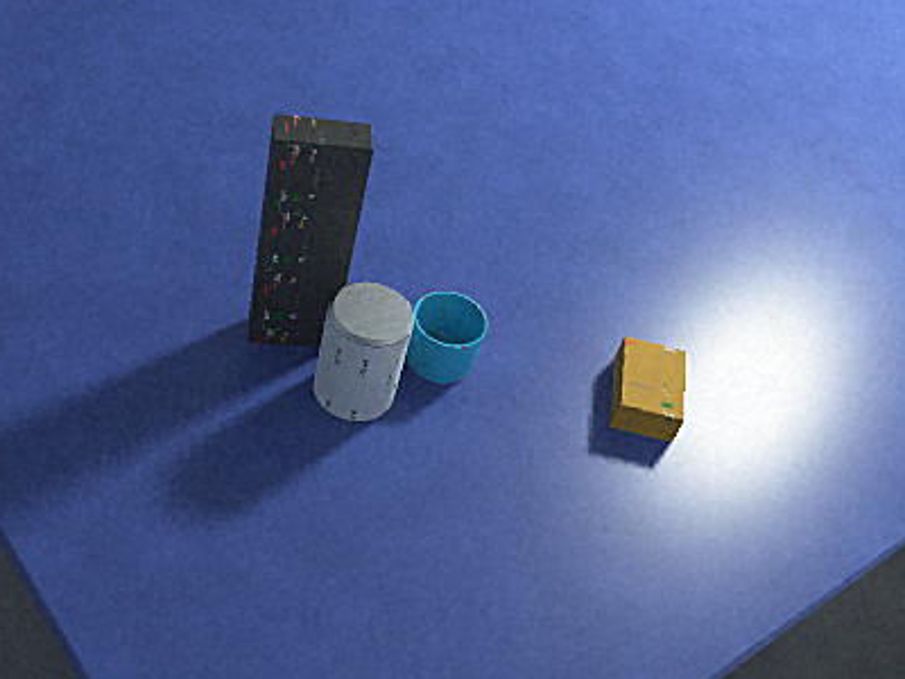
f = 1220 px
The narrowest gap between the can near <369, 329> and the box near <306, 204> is 1.7 cm.
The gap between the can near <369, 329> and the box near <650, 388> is 20.6 cm.
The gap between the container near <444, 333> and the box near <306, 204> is 6.7 cm.
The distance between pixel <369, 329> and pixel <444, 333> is 17.2 cm.
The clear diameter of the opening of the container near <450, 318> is 6.5 cm.
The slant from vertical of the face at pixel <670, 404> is 89°.
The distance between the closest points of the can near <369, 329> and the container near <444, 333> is 2.6 cm.
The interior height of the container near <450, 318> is 5.0 cm.
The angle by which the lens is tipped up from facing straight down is 44°.
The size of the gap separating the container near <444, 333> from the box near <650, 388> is 13.6 cm.
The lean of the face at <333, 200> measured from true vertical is 0°.
